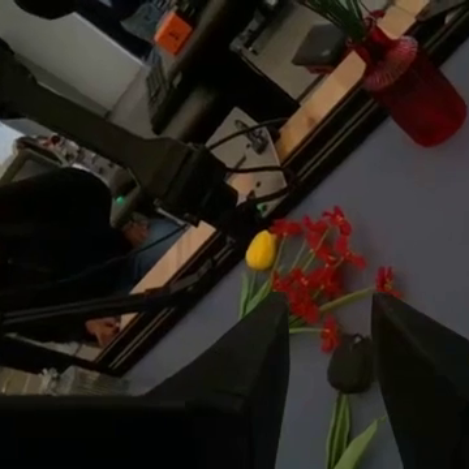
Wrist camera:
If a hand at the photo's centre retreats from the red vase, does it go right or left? Left.
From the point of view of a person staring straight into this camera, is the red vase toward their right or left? Left.
